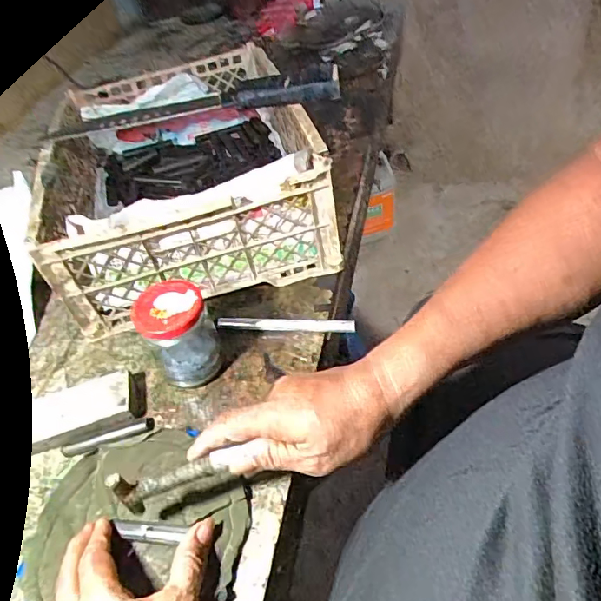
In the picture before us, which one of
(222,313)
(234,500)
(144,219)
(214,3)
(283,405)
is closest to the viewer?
(283,405)

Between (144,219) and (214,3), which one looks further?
(214,3)

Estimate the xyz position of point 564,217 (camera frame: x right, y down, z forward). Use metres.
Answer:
(0.182, -0.057, 0.346)

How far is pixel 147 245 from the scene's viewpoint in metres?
0.511

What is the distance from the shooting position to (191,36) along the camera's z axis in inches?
47.78

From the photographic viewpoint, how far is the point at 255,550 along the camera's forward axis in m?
0.386

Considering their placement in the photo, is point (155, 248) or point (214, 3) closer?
point (155, 248)

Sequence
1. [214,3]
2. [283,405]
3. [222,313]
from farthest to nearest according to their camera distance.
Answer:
[214,3] > [222,313] > [283,405]

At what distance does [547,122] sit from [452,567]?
1.538 m

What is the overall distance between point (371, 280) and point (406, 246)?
15.1 centimetres

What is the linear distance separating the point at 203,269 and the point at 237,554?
0.288 meters

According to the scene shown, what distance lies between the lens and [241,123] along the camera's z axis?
814 millimetres

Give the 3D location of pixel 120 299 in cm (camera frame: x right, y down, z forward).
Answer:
(-19.6, -0.1, 54.6)

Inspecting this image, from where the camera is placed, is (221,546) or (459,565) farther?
(221,546)

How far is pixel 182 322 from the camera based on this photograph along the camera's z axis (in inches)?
17.26

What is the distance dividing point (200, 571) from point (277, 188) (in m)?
0.343

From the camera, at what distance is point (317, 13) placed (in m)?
1.212

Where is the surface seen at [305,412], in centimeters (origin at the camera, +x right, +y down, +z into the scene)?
(0.3, 7.7, 34.2)

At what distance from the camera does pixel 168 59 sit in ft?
3.789

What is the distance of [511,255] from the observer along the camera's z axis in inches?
14.03

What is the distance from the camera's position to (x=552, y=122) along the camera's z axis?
1.460 metres

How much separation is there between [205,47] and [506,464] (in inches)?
46.34

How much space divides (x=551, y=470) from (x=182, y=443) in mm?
321
